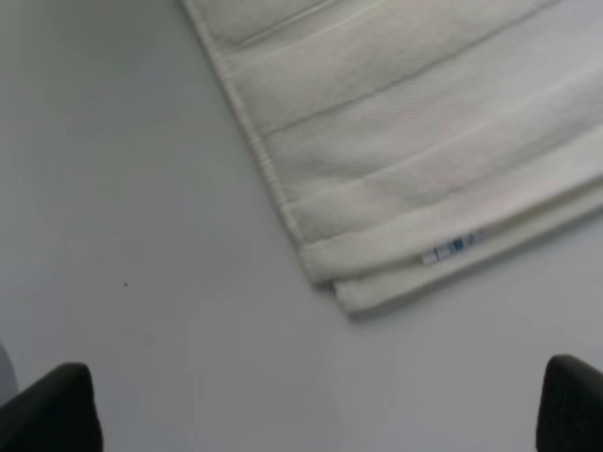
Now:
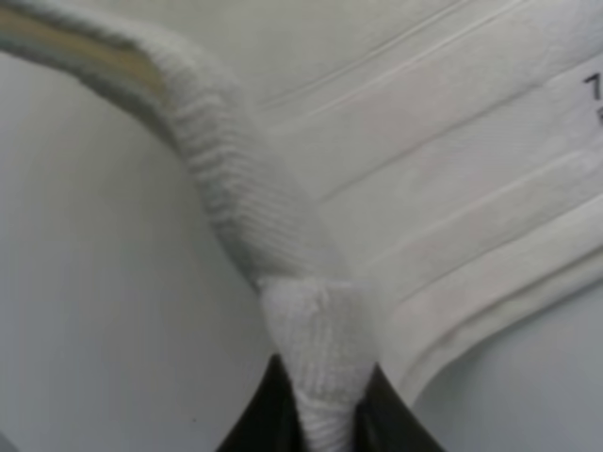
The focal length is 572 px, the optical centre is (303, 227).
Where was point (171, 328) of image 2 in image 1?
[132, 186]
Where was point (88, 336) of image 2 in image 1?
[54, 171]
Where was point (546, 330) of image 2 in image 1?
[475, 287]
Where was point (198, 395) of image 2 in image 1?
[140, 254]
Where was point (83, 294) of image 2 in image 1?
[59, 130]
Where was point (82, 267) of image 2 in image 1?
[65, 105]
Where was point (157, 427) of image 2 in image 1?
[95, 273]
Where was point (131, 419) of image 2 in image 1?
[73, 259]
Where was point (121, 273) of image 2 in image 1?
[99, 121]
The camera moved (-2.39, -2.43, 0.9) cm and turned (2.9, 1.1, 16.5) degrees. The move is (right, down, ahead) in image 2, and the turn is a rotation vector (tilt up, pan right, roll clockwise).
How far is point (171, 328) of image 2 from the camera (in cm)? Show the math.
In image 1: (132, 186)
Lens distortion: small
With the camera's turn undone = (132, 186) rotated by (-2.9, -1.1, -16.5) degrees = (120, 267)
Shift in y = 267 - 328 = -61 px
Pixels from centre = 267 - 227 = 40 px
Depth = (focal length · move down - pixels from centre · move ahead) / shift = (572 · (-2.43) - 40 · 0.9) / (-61) = (-1389.96 - 36) / (-61) = -1425.96 / (-61) = 23.4 cm
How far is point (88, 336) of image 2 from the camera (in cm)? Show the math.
In image 1: (54, 171)
Lens distortion: small
With the camera's turn undone = (54, 171) rotated by (-2.9, -1.1, -16.5) degrees = (40, 274)
Shift in y = 274 - 336 = -62 px
Pixels from centre = 274 - 227 = 47 px
Depth = (focal length · move down - pixels from centre · move ahead) / shift = (572 · (-2.43) - 47 · 0.9) / (-62) = (-1389.96 - 42.3) / (-62) = -1432.26 / (-62) = 23.1 cm
